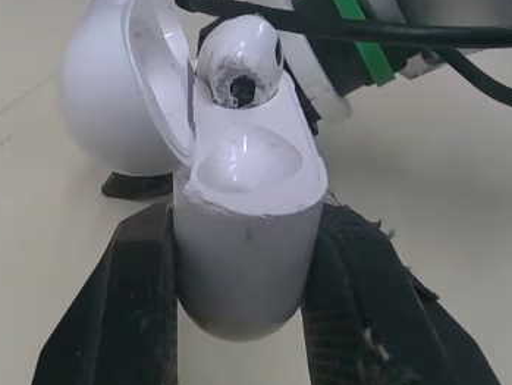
(1) Could you estimate how far the earbud is from the camera? Use centimetres. A rough figure will do. Number only.
Solution: 9
